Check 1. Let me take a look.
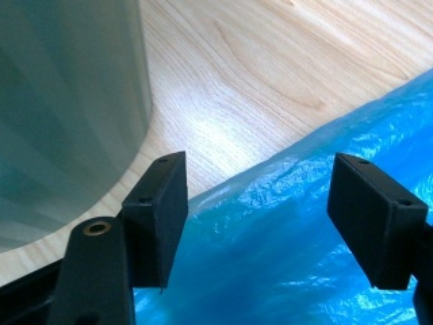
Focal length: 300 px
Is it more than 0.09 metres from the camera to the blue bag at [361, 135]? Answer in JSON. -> {"result": true}
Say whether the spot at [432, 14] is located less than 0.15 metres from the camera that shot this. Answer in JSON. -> {"result": false}
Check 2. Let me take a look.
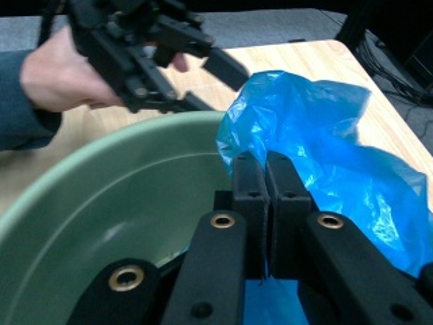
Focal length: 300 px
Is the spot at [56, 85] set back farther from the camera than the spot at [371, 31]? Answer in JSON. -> {"result": false}
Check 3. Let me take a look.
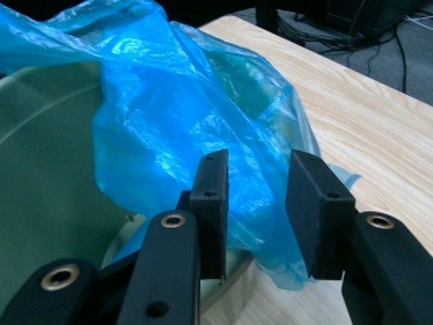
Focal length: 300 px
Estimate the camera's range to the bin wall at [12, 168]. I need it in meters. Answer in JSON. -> {"result_m": 0.227}
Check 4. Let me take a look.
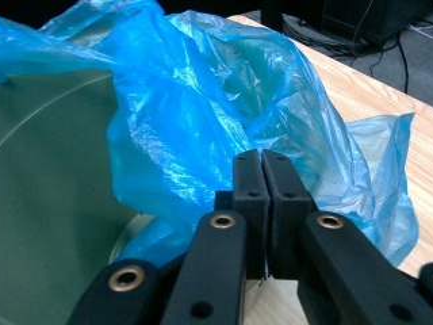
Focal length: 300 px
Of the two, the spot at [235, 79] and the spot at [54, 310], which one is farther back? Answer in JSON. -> {"result": "spot at [54, 310]"}
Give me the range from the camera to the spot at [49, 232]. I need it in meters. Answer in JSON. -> {"result_m": 0.251}
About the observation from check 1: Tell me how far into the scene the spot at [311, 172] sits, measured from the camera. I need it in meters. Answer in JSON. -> {"result_m": 0.137}
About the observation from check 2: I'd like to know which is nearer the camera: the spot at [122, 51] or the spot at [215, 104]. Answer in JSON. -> {"result": "spot at [122, 51]"}
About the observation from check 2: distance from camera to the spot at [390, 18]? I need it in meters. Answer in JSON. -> {"result_m": 1.399}
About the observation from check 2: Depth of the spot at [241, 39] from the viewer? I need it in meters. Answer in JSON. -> {"result_m": 1.528}
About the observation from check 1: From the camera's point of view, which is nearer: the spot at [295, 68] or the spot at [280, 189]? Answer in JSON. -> {"result": "spot at [280, 189]"}
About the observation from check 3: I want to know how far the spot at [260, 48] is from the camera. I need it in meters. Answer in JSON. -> {"result_m": 0.553}
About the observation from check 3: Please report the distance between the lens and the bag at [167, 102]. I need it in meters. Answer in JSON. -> {"result_m": 0.166}
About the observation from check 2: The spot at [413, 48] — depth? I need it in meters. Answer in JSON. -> {"result_m": 1.343}
